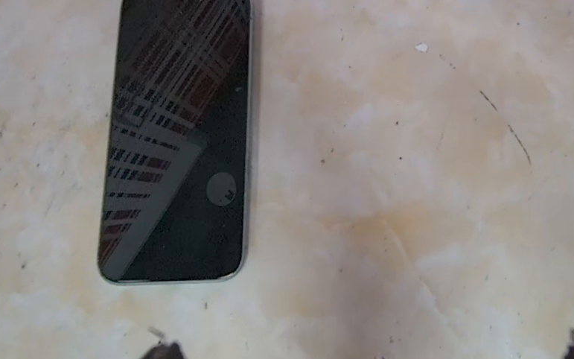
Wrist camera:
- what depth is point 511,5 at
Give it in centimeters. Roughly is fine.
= 27
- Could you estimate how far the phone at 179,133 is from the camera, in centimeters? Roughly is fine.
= 28
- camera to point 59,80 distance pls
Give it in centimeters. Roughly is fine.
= 29
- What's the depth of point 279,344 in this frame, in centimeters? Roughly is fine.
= 27
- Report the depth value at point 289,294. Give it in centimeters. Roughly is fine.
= 27
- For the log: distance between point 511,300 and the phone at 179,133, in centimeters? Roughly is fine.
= 19
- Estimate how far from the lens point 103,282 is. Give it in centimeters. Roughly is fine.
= 28
